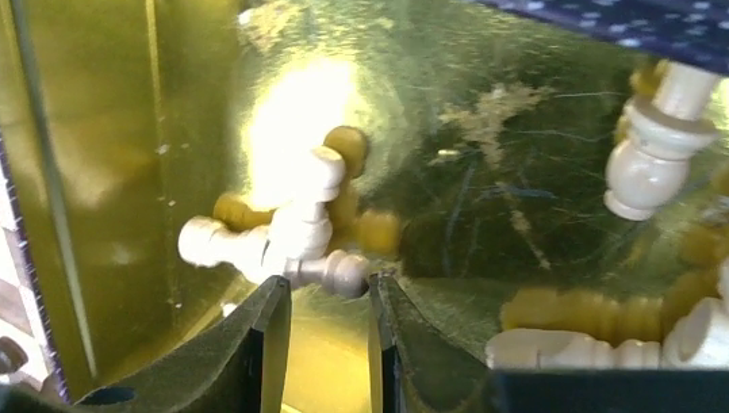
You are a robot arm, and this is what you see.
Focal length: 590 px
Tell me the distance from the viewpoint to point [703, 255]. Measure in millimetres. ~120 mm
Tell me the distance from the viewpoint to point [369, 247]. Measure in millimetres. ~157 mm
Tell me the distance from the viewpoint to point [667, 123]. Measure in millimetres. ~96 mm
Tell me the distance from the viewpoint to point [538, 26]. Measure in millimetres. ~112 mm
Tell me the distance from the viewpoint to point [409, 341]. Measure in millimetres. ~97 mm
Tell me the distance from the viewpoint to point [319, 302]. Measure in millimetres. ~176 mm
